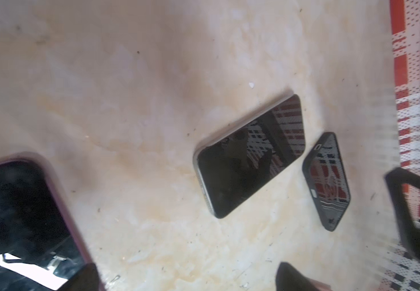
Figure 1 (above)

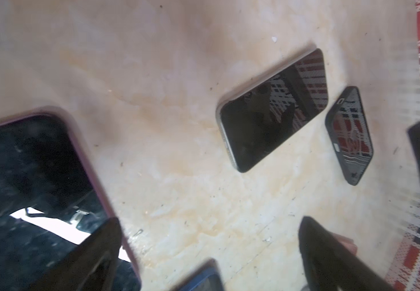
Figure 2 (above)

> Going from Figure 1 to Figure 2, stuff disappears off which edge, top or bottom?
top
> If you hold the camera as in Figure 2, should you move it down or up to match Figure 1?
up
